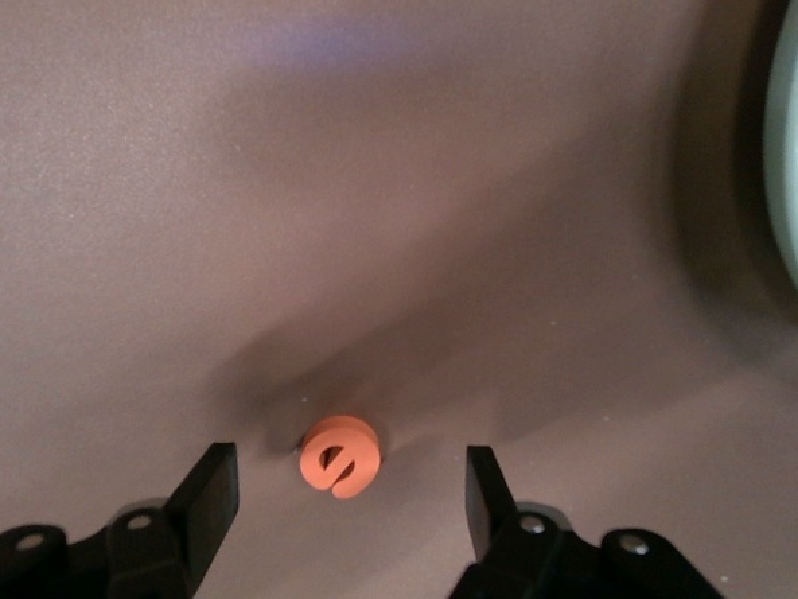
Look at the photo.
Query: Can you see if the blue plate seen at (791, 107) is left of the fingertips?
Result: No.
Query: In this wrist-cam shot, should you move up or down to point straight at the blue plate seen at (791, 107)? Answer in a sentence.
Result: To aim directly at the blue plate seen at (791, 107), the end effector must shift, in its own camera frame, up.
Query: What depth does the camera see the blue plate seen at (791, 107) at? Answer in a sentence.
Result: The blue plate seen at (791, 107) sits 123 mm from the camera.
